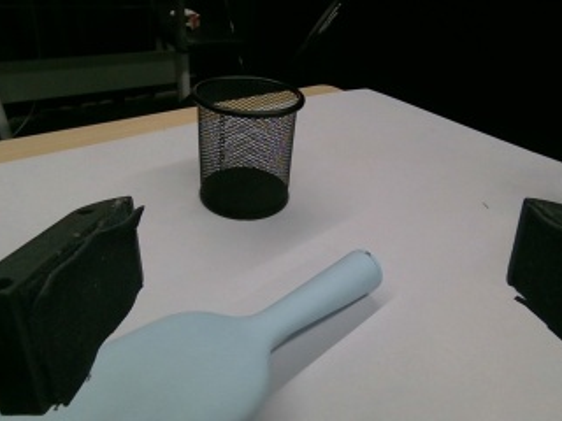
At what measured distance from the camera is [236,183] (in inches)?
12.38

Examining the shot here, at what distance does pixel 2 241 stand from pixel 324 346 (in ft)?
0.803

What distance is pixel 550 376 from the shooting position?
22.7 centimetres

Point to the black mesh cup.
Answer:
[246,146]

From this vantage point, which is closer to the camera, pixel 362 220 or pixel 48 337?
pixel 48 337

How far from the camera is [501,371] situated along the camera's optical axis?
22.8 cm

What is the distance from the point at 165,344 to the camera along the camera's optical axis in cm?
18.4

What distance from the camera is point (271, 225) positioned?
331 millimetres

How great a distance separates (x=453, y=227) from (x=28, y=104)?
208.8 cm

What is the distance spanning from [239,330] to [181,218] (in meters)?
0.159

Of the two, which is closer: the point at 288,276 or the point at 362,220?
the point at 288,276

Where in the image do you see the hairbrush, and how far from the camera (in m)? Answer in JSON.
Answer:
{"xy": [192, 360], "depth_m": 0.177}

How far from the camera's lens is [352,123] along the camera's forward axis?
540 millimetres

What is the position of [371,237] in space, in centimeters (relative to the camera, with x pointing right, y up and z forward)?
(7.9, -2.4, 32.8)

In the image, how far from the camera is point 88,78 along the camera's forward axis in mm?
1599

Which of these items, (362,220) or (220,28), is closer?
(362,220)

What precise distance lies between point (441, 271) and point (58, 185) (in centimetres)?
34.2

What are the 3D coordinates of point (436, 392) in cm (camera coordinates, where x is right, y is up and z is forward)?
(8.9, -10.5, 21.3)

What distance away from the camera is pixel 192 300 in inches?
10.06
